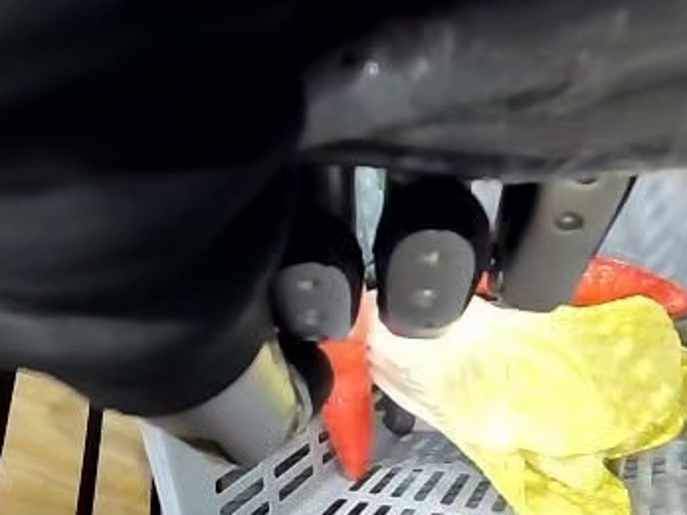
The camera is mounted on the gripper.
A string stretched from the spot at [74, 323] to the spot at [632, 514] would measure 0.325 meters.
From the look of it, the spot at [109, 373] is 0.072 meters from the camera.
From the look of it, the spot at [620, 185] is 0.090 meters from the camera.
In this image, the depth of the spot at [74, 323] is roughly 0.066 meters.
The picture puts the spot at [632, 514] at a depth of 0.304 meters.
